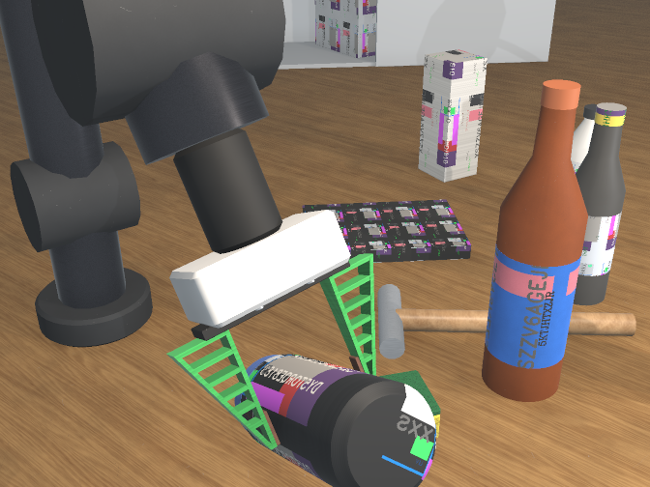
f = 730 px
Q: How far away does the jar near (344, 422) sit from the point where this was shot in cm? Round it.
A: 36 cm
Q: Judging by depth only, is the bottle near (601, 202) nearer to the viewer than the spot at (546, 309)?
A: no
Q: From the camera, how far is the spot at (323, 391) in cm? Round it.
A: 39 cm
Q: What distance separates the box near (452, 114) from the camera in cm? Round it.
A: 115 cm
